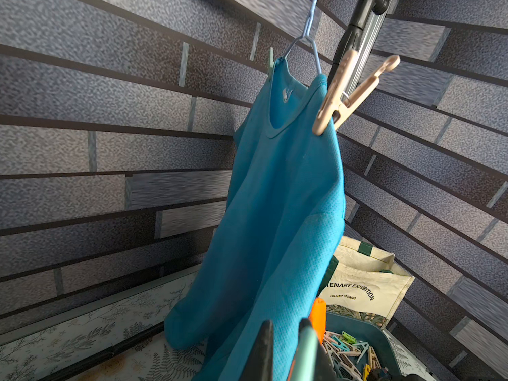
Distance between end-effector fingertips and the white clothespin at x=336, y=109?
5.8 in
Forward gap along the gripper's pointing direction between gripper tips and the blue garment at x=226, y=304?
8.0 in
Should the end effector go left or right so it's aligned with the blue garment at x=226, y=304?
left
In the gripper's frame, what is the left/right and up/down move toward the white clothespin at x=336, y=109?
right by 1.6 in; up by 2.6 in
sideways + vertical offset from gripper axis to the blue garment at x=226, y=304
left by 3.7 in; down by 9.1 in
